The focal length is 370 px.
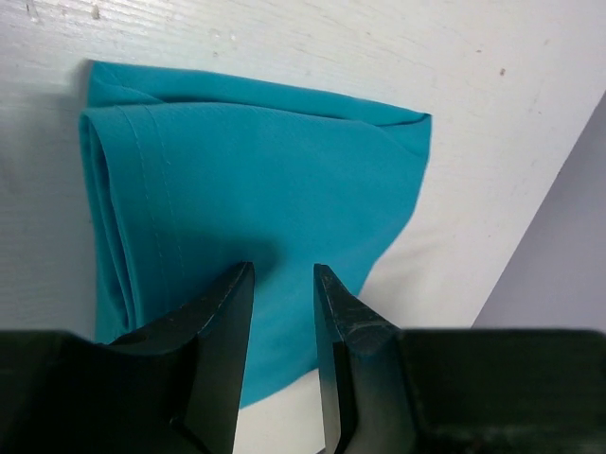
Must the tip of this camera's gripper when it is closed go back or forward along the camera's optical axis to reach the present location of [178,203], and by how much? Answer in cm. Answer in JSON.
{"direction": "back", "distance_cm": 2.7}

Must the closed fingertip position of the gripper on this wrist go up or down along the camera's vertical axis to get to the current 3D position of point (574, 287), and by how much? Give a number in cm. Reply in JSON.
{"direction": "down", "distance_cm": 8.6}

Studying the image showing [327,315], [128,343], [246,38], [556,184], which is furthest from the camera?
[556,184]

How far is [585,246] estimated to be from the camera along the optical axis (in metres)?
0.65

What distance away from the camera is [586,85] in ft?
1.56

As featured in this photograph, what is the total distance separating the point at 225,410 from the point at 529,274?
782 mm

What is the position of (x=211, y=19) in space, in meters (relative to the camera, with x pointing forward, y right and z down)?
(0.139, -0.032, -0.080)

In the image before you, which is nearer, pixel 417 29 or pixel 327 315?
pixel 327 315

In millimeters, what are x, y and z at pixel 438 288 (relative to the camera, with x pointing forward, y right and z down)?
(477, 184, 74)

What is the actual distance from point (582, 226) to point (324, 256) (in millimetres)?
666

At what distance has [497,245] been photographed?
1.861 ft

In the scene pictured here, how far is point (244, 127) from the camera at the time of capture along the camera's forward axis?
0.435ft

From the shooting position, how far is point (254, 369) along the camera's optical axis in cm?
21.3

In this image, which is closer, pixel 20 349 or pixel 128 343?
pixel 20 349

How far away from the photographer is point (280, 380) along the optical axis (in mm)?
246

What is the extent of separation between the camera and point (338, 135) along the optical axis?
0.558 feet

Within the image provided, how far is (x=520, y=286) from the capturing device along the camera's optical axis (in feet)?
2.39

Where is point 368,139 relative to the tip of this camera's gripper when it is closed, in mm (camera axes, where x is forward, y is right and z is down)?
(37, 42, -63)

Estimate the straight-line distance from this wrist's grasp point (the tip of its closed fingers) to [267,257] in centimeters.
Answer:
1.9

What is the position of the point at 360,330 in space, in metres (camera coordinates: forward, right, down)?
(0.081, 0.014, 0.022)

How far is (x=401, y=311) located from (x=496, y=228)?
0.21m

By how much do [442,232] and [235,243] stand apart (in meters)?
0.30

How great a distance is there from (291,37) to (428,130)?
0.11 m

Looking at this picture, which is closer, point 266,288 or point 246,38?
point 246,38

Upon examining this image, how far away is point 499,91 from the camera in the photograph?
322 mm

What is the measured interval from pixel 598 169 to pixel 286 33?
0.70 m

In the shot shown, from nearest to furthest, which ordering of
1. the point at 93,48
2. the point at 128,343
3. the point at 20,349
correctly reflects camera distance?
the point at 20,349 < the point at 128,343 < the point at 93,48
